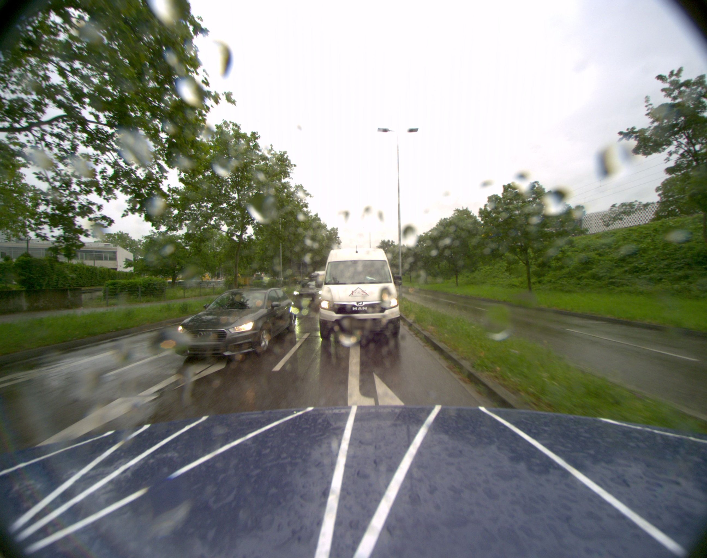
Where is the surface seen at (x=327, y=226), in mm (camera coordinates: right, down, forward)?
(-6635, -13601, 60568)

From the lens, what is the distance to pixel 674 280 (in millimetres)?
14551

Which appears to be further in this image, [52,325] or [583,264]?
[583,264]

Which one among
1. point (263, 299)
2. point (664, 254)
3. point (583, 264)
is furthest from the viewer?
point (583, 264)

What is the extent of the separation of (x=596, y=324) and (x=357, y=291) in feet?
30.9

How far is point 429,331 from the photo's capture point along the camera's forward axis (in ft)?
22.0

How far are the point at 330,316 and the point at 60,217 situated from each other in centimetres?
1083

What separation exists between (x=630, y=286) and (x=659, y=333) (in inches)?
457

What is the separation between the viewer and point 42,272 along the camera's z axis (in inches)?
579

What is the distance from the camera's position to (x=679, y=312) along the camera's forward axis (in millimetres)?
9619

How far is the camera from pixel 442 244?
3218 centimetres

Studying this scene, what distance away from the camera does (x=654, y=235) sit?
65.2 ft

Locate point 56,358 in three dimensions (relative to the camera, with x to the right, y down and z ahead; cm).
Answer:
(-727, 186, 605)

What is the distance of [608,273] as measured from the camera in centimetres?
1891

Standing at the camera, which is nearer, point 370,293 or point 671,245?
point 370,293

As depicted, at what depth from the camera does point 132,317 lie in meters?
10.3

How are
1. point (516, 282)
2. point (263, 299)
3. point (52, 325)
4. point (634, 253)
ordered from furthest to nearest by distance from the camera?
point (516, 282), point (634, 253), point (52, 325), point (263, 299)

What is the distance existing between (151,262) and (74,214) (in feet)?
93.7

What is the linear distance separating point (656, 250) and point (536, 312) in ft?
43.7

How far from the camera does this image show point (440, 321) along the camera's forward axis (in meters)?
7.04

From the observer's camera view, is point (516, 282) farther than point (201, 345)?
Yes

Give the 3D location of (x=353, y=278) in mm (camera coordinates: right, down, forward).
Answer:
(-31, -124, 8226)

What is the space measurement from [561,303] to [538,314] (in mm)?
1281
